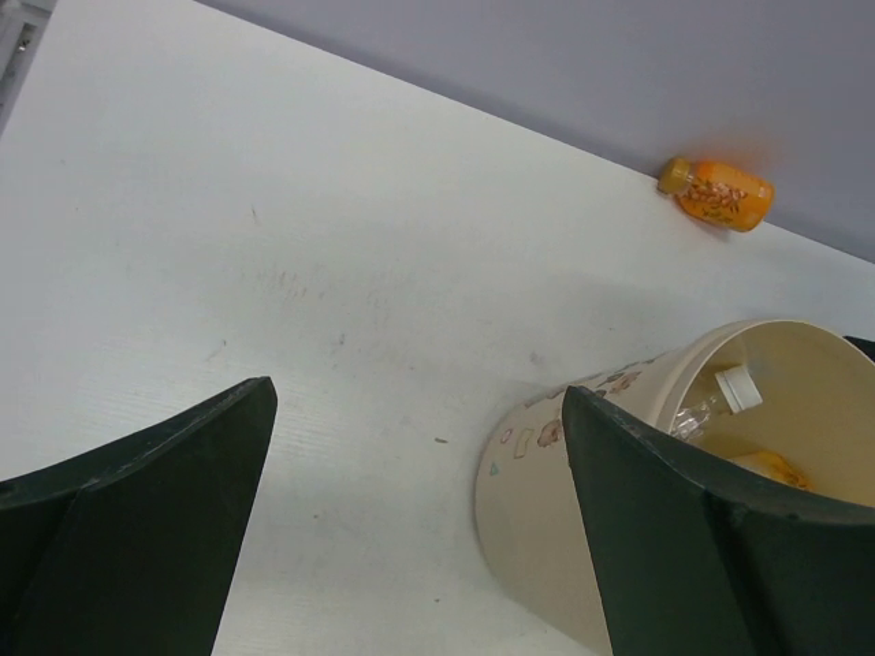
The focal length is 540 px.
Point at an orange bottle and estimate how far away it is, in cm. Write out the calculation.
Location: (718, 194)
Edge pixels: (662, 173), (766, 212)
Size in the image = √((766 − 662)² + (212 − 173)²) = 111 px
Physical size ≈ 12.2 cm
Depth = focal length × physical size / size in the image = 540 × 12.2 / 111 = 59.4 cm
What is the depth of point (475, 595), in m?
0.46
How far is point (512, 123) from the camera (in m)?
0.59
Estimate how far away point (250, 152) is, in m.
0.48
